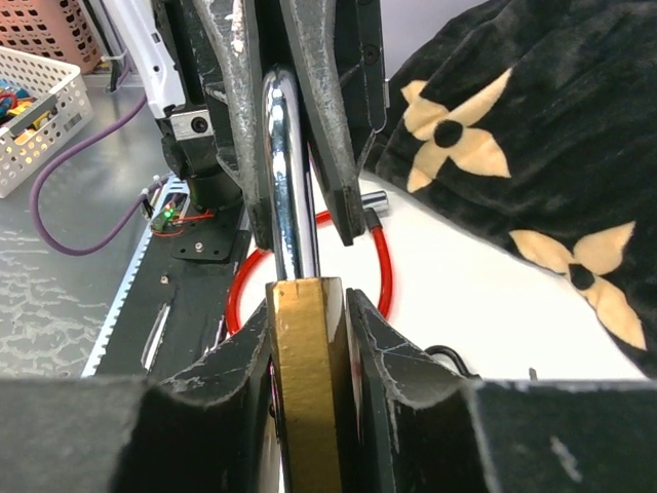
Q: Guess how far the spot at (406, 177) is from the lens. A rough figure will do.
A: In this image, the depth of the spot at (406, 177) is roughly 535 mm.
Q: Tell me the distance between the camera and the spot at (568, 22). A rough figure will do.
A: From the viewpoint of this photo, the spot at (568, 22) is 420 mm away.
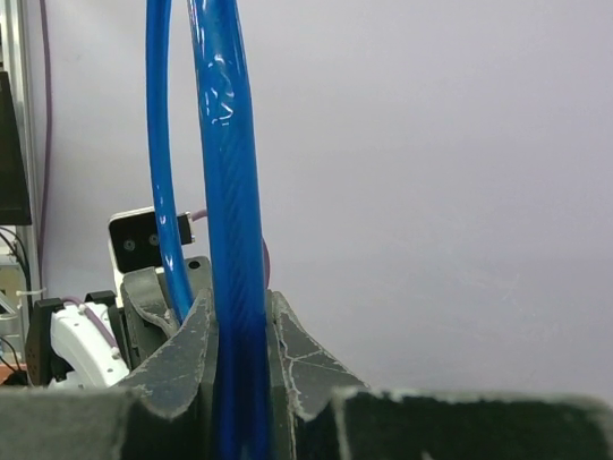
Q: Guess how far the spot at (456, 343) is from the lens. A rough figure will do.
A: In this image, the depth of the spot at (456, 343) is roughly 810 mm.
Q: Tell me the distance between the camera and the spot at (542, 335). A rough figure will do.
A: From the viewpoint of this photo, the spot at (542, 335) is 811 mm away.
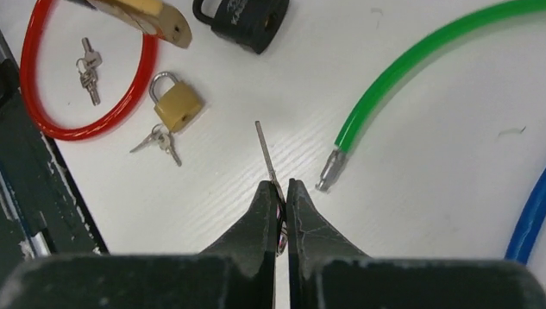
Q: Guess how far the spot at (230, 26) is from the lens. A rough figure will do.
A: In this image, the depth of the spot at (230, 26) is roughly 308 mm.
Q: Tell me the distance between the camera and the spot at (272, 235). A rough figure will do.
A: From the viewpoint of this photo, the spot at (272, 235) is 92 mm away.
